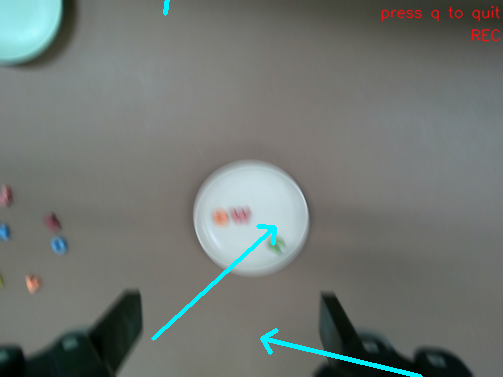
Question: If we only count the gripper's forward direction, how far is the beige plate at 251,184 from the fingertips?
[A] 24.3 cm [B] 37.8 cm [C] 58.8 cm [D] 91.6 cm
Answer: B

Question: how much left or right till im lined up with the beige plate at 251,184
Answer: Right 1.2 cm

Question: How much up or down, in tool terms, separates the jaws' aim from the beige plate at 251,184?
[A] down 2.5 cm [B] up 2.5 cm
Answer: B

